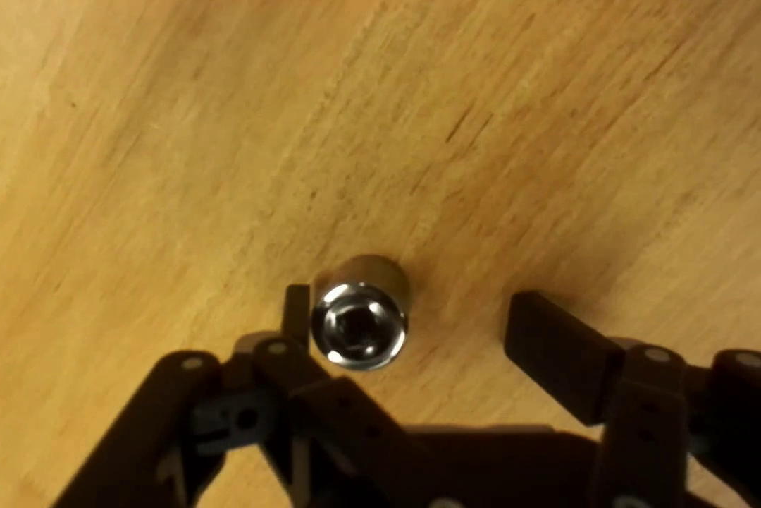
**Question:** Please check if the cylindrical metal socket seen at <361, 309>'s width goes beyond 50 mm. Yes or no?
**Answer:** no

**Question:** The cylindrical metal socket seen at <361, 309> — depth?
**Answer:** 145 mm

